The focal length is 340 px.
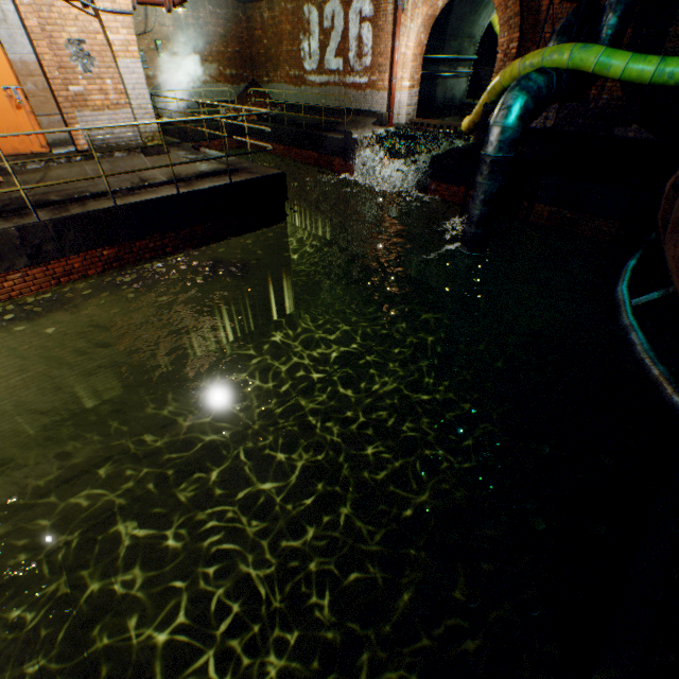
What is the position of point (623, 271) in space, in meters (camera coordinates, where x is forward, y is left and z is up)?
(2.57, -2.15, 0.52)

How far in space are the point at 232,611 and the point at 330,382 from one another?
5648mm

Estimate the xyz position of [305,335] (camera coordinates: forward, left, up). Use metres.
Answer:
(11.12, 1.13, 0.12)

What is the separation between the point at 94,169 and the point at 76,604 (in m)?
8.65

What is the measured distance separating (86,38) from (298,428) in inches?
376

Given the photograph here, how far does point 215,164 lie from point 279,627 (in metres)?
10.2

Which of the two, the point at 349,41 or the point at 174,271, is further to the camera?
the point at 349,41

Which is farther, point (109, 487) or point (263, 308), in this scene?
point (263, 308)

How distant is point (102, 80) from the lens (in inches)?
288

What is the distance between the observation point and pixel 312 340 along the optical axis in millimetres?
11039

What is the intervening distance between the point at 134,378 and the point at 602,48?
12.1m

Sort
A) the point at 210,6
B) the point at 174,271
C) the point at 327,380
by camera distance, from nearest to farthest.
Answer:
the point at 174,271 < the point at 327,380 < the point at 210,6

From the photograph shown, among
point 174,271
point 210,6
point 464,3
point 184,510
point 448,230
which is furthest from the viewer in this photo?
point 210,6

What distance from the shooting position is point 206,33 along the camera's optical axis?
16156 millimetres

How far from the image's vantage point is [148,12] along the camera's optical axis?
1448 centimetres

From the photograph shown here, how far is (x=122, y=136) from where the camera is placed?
798cm

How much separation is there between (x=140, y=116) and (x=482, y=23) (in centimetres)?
1464

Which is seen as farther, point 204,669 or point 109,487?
point 109,487

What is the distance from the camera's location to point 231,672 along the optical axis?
5395 millimetres

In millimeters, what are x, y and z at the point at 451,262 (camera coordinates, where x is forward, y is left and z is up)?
(10383, -3423, 2352)

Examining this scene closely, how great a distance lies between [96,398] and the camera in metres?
8.15

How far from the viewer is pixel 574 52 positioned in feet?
21.1

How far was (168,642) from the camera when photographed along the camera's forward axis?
566cm
